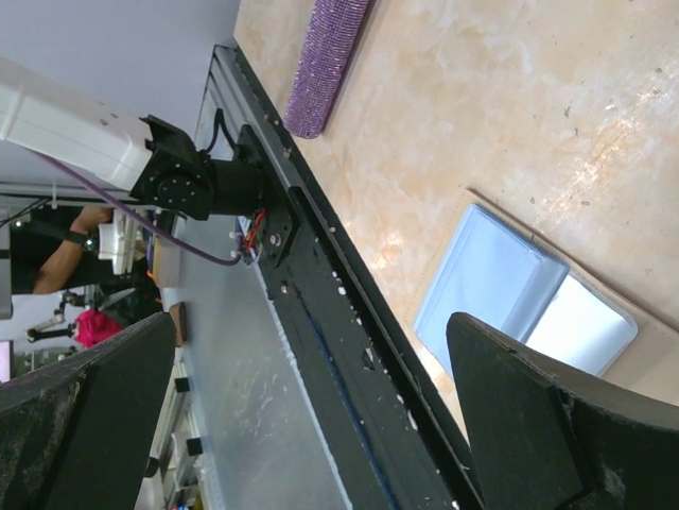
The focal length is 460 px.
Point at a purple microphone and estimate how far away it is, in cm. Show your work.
Position in the image: (329, 52)
Edge pixels: (301, 55), (347, 72)
Apparent size = √((347 − 301)² + (72 − 55)²) = 49 px
Real size ≈ 4.1 cm
Depth = focal length × real size ÷ apparent size = 460 × 4.1 ÷ 49 = 38.5 cm
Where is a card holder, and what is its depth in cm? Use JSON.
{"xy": [552, 307], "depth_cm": 22.3}
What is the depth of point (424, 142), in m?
0.312
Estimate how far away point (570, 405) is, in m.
0.078
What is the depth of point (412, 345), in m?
0.326
